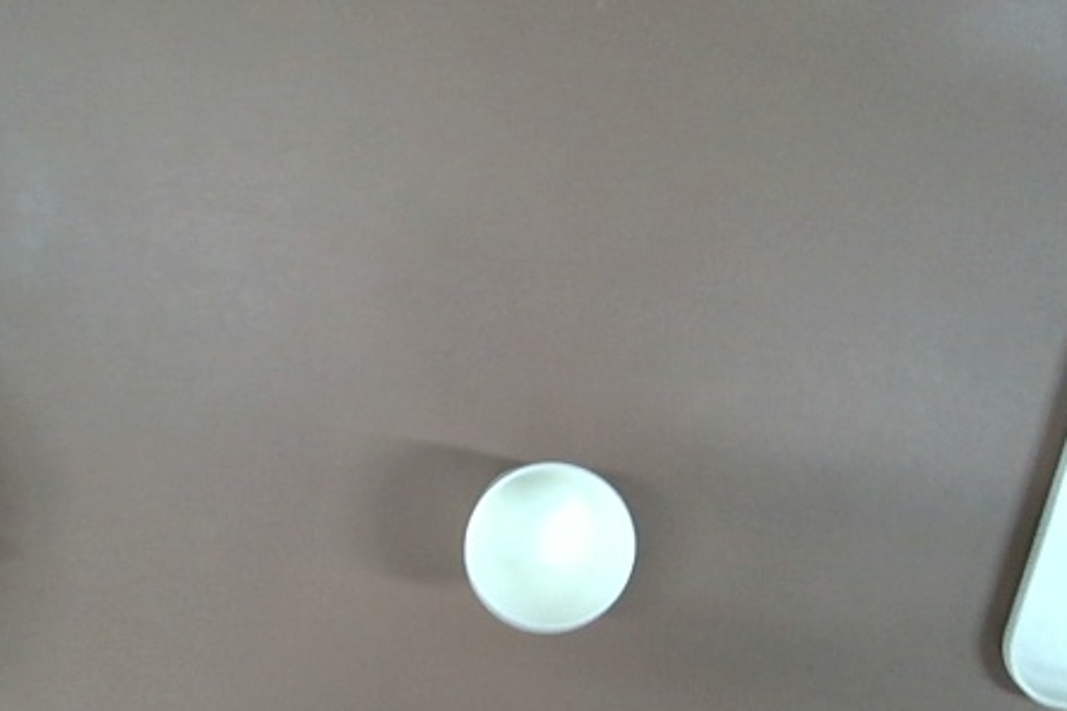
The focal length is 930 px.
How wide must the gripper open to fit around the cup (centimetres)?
approximately 7.7 centimeters
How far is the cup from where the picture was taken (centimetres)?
approximately 43.3 centimeters
